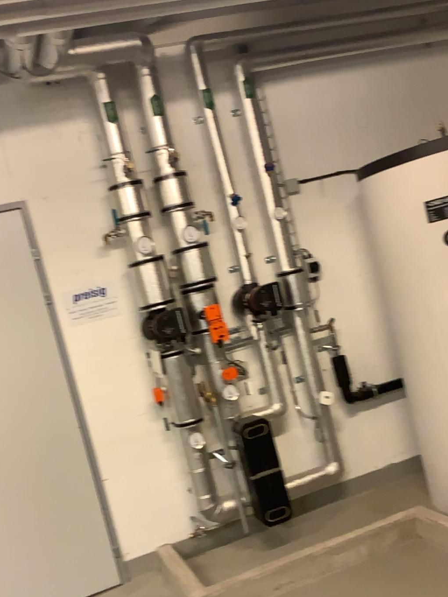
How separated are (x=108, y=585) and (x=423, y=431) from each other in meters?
2.00

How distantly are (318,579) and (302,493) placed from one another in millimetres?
1013

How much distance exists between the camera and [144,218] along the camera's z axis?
13.0ft

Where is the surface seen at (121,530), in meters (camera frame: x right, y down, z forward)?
(-0.59, 1.33, 3.95)

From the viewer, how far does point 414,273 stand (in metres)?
3.70

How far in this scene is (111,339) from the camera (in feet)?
13.1

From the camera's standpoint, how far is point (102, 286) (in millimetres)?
3989

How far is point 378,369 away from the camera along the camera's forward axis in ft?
15.1

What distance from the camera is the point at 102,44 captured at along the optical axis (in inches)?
140

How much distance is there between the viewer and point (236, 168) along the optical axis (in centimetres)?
426

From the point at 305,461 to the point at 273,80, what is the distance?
2.36 m

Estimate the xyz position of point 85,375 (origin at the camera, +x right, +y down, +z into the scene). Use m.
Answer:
(-0.78, 0.44, 3.92)

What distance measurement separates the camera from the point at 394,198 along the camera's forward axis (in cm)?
368

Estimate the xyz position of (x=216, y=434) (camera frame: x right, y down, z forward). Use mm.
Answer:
(-41, 808, 4110)

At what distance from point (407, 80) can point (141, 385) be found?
102 inches

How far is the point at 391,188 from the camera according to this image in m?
3.70

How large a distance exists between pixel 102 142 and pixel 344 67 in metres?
1.63

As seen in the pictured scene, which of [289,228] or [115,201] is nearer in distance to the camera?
[115,201]

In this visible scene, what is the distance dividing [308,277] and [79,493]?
6.21 ft
